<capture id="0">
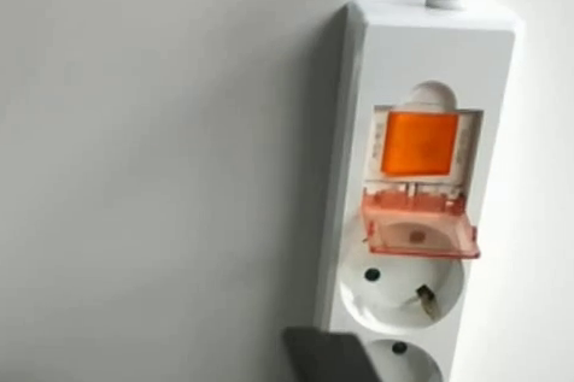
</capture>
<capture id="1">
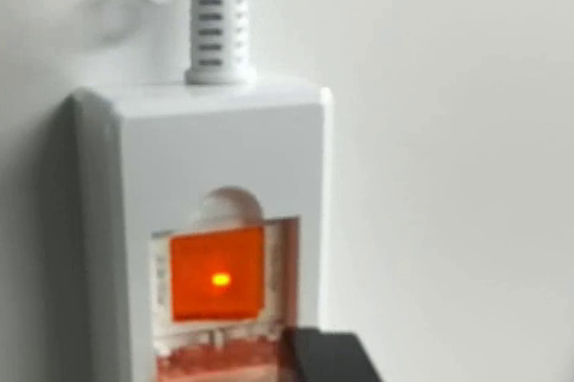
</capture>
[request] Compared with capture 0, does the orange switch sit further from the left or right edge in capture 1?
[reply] Right.
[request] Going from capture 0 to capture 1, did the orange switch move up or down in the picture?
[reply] Down.
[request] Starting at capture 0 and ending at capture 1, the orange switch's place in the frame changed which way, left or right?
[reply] Left.
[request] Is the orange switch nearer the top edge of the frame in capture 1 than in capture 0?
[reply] No.
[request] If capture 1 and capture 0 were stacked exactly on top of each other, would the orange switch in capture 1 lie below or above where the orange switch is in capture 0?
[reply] Below.
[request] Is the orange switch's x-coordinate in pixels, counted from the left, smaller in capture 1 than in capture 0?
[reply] Yes.
